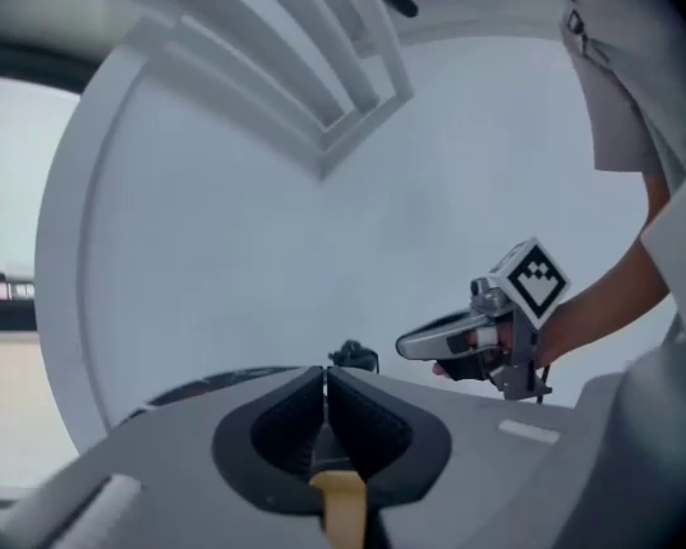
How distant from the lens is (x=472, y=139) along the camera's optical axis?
0.664 meters

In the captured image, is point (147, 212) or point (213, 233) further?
point (213, 233)

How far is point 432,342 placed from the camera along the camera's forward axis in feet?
0.612

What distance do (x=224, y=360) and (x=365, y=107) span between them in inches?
56.00

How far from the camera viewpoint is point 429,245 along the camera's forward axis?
0.762 meters

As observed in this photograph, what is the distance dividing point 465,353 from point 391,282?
0.669 metres

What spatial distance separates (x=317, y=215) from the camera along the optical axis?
3.319 ft

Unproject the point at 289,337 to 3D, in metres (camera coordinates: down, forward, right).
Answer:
(0.297, 0.851, -0.246)

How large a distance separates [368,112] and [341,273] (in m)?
0.925

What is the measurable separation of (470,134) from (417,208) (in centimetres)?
43.1

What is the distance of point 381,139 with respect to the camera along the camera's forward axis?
0.867 m

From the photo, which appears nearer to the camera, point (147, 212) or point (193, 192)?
point (147, 212)

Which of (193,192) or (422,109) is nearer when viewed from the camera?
(193,192)

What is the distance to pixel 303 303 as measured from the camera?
93.8 centimetres

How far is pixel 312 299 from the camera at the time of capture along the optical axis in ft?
3.184

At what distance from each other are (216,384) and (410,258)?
0.854 metres

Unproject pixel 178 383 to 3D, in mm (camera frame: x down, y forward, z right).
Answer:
(337, 416, -489)

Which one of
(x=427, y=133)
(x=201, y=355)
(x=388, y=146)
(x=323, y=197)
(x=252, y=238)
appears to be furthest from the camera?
(x=323, y=197)

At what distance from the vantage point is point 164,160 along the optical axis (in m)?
0.355

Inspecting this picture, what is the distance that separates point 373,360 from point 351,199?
77.6 cm

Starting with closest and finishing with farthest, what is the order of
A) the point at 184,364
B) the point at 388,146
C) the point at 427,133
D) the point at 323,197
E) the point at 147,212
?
the point at 147,212 < the point at 184,364 < the point at 427,133 < the point at 388,146 < the point at 323,197

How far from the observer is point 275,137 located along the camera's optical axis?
71.1cm

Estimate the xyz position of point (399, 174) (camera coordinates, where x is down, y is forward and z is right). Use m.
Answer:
(-0.462, 0.827, 0.267)
